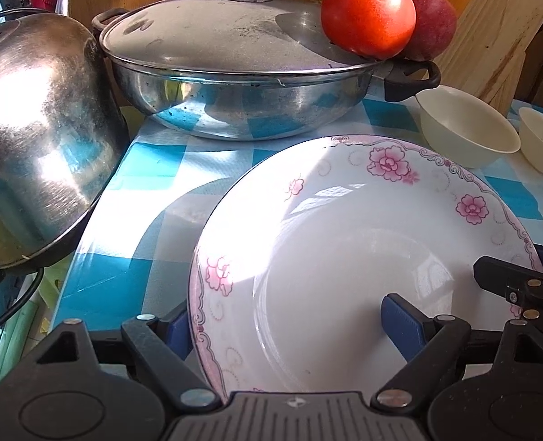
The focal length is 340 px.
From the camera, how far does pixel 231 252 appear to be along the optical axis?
5.84 inches

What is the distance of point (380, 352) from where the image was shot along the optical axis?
0.469 ft

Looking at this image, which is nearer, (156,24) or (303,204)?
(303,204)

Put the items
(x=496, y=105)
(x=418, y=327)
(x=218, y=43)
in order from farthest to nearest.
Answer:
(x=496, y=105)
(x=218, y=43)
(x=418, y=327)

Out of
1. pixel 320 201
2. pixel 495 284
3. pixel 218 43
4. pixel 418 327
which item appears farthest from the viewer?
pixel 218 43

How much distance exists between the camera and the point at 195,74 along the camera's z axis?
19.1cm

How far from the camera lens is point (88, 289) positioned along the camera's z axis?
0.580 ft

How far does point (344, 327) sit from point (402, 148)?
4.06 inches

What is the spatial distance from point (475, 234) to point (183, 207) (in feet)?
0.609

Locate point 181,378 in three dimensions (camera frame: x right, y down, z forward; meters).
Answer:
(-0.021, 0.035, 0.067)

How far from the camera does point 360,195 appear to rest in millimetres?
182

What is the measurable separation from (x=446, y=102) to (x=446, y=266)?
0.219m

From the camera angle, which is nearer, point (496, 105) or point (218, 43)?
point (218, 43)

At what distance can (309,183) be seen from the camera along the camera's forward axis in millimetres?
176

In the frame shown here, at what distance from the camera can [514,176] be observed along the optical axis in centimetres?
28.7

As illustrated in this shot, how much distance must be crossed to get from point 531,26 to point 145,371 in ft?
1.591

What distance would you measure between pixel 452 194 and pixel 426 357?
129 millimetres

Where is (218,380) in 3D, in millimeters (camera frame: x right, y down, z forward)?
(-20, 56, 108)

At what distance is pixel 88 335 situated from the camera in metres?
0.081

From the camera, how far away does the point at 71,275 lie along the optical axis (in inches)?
7.15

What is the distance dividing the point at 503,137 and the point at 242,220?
0.933 feet

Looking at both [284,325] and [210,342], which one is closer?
[210,342]

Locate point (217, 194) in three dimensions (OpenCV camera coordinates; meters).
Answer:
(-0.038, -0.018, 0.234)
